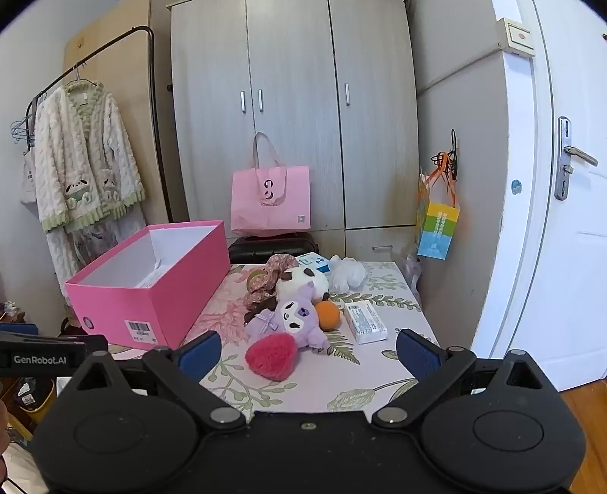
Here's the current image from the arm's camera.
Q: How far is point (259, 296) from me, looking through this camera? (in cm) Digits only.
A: 44.0
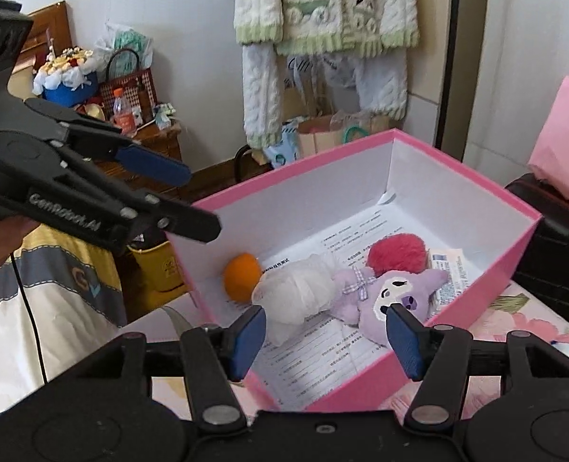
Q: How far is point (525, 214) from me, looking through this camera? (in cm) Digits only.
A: 27.6
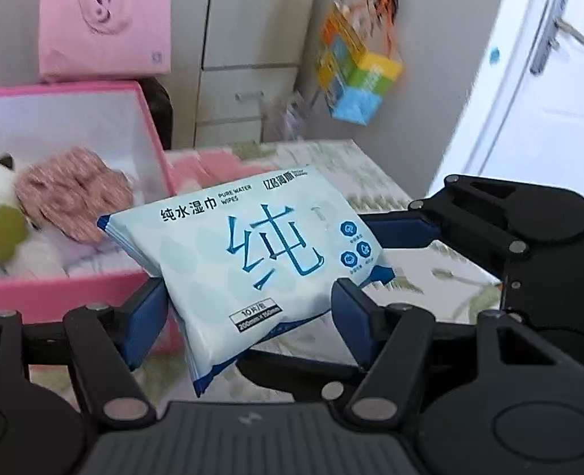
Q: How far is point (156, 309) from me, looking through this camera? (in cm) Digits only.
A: 13.2
